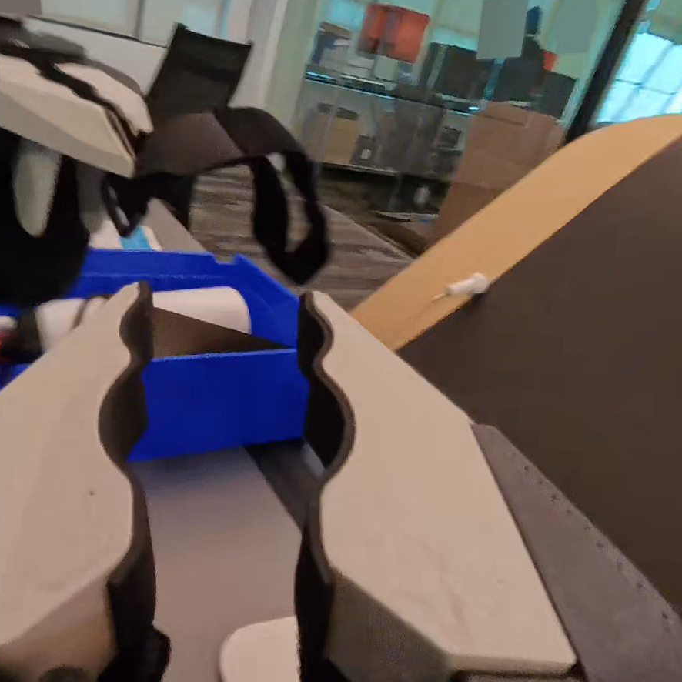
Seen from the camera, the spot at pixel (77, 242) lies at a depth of 27.6 centimetres.
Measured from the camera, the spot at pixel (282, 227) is 23.4 centimetres away.
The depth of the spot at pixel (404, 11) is 523.3 centimetres.
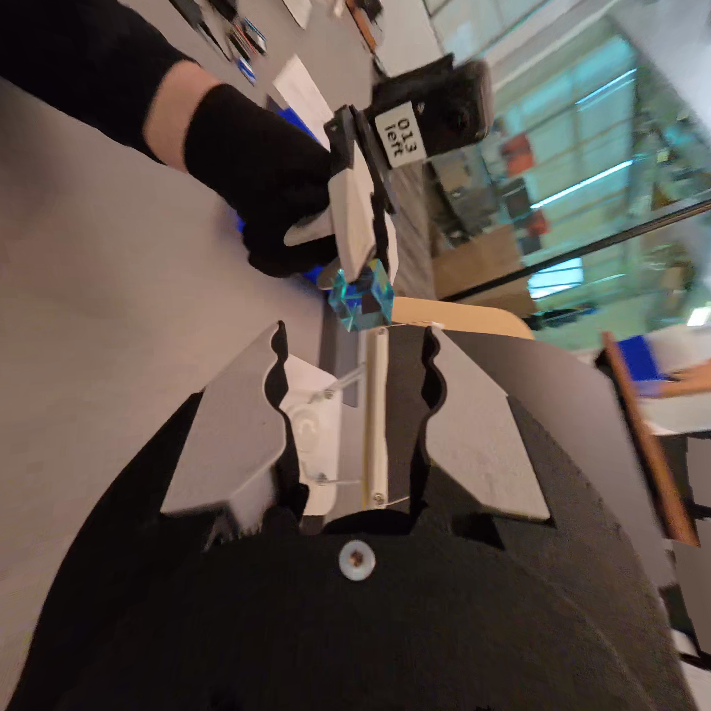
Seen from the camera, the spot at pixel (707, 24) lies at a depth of 264.6 centimetres.
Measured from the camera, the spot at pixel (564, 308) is 450.1 centimetres away.
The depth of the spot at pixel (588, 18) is 336.4 centimetres.
